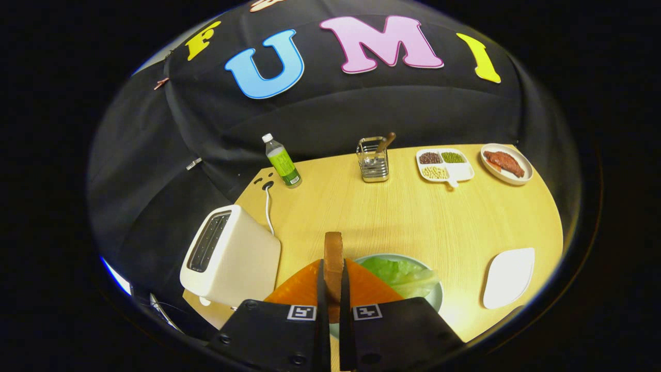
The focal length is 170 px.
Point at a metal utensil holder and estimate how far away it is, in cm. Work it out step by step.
Position in the image: (373, 160)
Opposite edges: (358, 161), (387, 158)
Apparent span = √((387 − 358)² + (161 − 158)²) = 29 px
Actual span ≈ 7.6 cm
Distance from the camera = focal length × actual span ÷ apparent span = 170 × 7.6 ÷ 29 = 44.6 cm
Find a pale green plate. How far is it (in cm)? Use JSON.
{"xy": [436, 299], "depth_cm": 17.2}
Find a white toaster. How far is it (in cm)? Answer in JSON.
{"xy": [230, 256], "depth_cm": 20.0}
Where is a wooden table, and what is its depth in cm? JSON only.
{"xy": [413, 217], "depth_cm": 33.4}
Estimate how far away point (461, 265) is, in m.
0.211
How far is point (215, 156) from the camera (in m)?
0.718
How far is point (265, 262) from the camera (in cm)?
27.7
